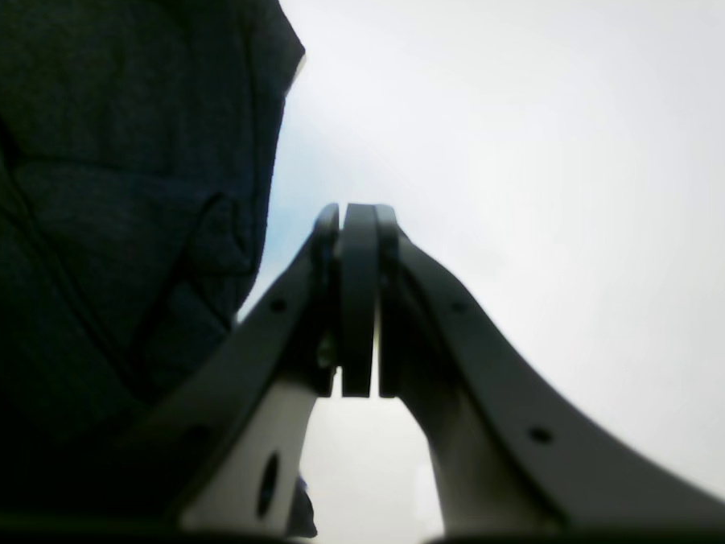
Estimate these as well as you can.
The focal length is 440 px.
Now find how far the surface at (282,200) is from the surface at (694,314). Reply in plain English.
Around 20.0cm, point to point.
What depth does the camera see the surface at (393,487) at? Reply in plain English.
Roughly 20.6cm.
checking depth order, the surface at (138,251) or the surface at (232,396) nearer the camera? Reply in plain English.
Closer: the surface at (232,396)
